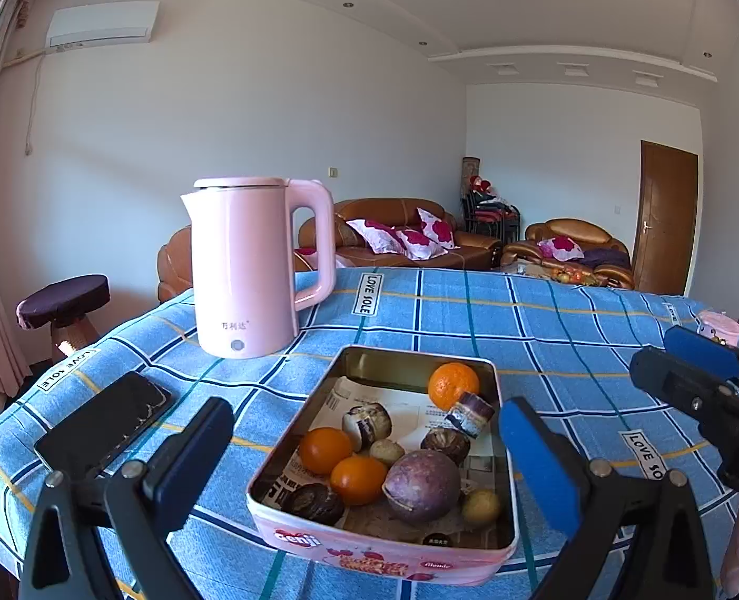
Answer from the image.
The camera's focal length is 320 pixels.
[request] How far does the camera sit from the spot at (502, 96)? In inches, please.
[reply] Depth: 144.1 in.
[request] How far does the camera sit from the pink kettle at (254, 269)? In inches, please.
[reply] Depth: 13.8 in.
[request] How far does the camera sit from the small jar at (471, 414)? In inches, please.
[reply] Depth: 9.2 in.
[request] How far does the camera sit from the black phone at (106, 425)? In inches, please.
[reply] Depth: 8.0 in.
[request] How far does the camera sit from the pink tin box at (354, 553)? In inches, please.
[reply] Depth: 5.1 in.
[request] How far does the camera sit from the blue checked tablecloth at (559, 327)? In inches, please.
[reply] Depth: 16.8 in.
